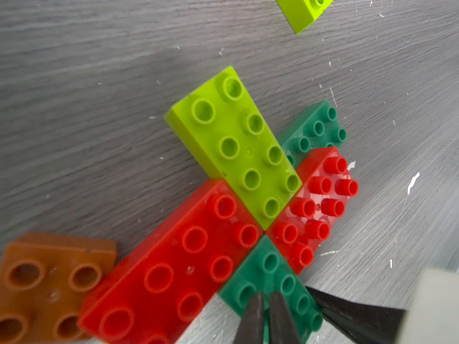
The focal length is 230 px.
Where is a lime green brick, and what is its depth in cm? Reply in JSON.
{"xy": [216, 121], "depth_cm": 8.8}
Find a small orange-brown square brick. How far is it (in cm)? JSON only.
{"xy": [52, 268], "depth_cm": 8.1}
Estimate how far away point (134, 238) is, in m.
0.109
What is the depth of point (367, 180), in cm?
21.1
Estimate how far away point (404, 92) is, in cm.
24.7
